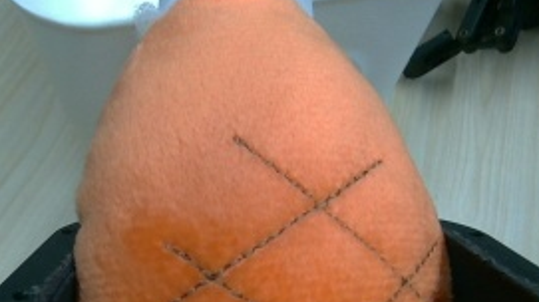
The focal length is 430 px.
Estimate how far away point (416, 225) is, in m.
0.076
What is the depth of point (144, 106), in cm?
7.4
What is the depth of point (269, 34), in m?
0.077
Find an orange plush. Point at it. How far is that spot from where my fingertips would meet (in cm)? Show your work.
Where the fingertips would meet: at (266, 241), depth: about 11.2 cm
Orange plush: at (259, 253), depth: about 6.6 cm
Forward = object depth - fingertip depth = 6.6 - 11.2 = -4.6 cm
Right of the fingertips: about -0.5 cm
Down from the fingertips: about -0.1 cm
Total distance = sqrt(forward^2 + right^2 + down^2) = sqrt((-4.6)^2 + (-0.5)^2 + (-0.1)^2) = 4.6 cm
